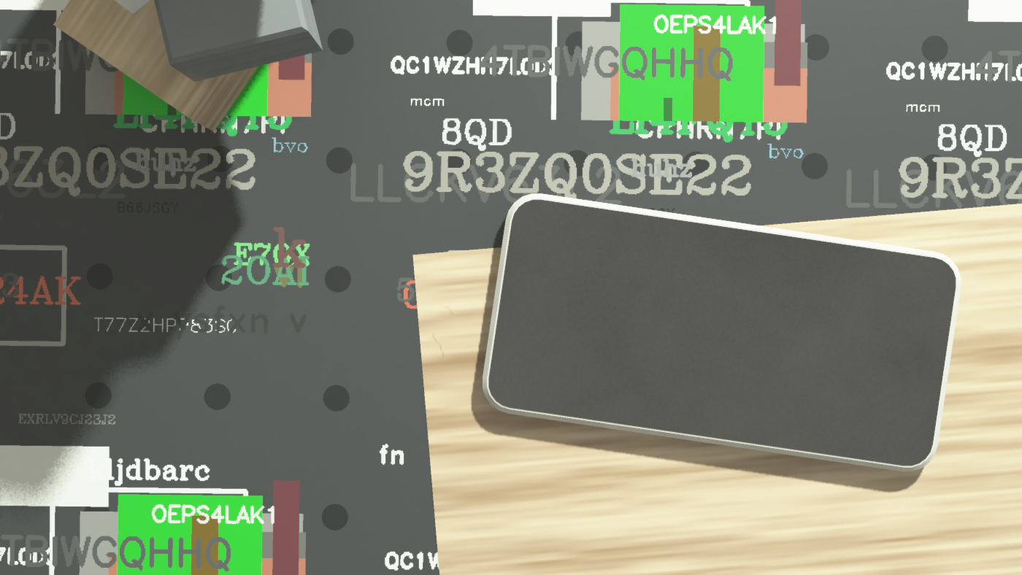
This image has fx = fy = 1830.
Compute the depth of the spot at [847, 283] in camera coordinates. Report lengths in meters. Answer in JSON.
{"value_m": 0.583}
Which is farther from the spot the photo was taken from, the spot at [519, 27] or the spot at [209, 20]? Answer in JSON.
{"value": "spot at [519, 27]"}
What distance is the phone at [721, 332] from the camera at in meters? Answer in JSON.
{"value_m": 0.583}
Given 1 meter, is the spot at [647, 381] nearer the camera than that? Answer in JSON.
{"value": true}
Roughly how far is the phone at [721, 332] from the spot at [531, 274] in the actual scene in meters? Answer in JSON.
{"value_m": 0.064}
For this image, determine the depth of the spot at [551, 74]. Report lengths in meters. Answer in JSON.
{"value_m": 0.591}
